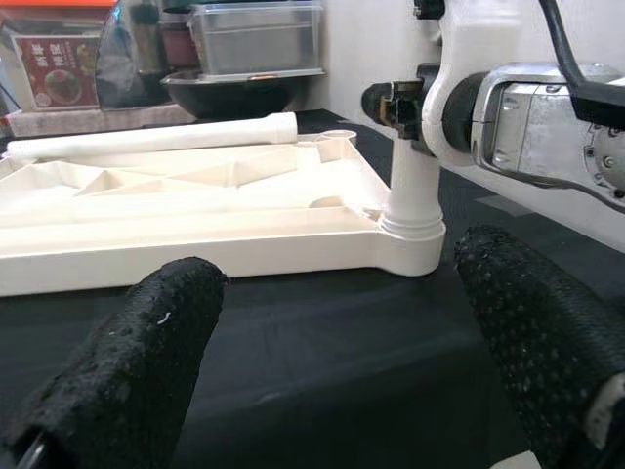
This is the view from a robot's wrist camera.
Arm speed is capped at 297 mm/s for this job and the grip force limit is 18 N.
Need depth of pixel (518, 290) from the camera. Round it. It's 3 inches away.
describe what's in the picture A robot arm is at an upright post on the corner of an off-white plastic frame lying on a black-covered surface, with gripper fingers in the foreground and household containers behind.
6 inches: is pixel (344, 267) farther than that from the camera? yes
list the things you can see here An off-white plastic frame with an upright post, a loose tube, a white and silver robot arm, two black gripper fingers, a dark bowl, a clear plastic container and a red box.
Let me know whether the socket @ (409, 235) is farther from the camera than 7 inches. yes
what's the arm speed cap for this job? The arm speed cap is 297 mm/s.
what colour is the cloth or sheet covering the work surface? It's black.
